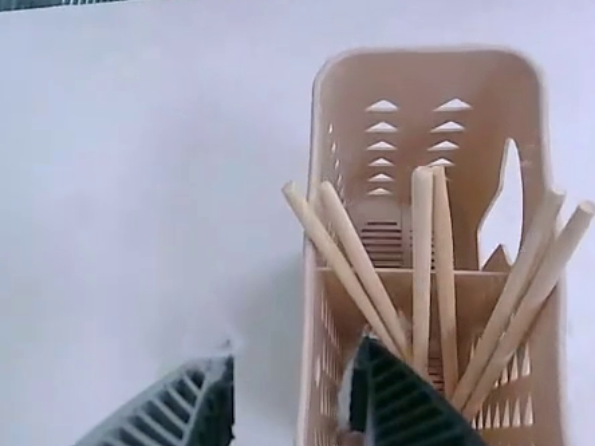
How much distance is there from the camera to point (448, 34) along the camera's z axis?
38.6 cm

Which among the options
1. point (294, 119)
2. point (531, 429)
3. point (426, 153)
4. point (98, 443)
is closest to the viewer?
point (98, 443)

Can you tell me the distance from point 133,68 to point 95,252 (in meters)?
0.132

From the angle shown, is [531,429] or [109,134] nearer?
[531,429]

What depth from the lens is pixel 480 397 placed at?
0.227 meters

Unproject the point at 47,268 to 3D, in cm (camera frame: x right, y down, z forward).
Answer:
(-15.9, 2.9, 37.8)

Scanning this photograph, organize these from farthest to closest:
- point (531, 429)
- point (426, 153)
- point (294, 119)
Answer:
point (294, 119)
point (426, 153)
point (531, 429)

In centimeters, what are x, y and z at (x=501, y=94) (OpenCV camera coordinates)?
(7.3, -4.6, 22.5)

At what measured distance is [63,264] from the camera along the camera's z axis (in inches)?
14.85

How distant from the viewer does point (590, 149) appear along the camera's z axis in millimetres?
347

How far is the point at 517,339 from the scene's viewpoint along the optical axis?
0.653 ft

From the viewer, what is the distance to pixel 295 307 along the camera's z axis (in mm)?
345

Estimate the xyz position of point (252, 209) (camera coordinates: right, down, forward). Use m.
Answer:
(-0.027, -0.008, 0.369)

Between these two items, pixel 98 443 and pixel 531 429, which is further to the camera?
pixel 531 429

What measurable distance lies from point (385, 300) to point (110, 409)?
20.6 centimetres

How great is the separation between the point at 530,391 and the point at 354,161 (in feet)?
0.438

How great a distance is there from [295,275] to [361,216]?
51 mm

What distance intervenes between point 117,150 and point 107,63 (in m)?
0.069

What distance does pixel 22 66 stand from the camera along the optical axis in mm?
435

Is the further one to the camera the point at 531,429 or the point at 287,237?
the point at 287,237

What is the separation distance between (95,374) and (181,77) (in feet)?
0.660

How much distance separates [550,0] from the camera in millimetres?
382

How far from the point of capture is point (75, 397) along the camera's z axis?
1.139ft
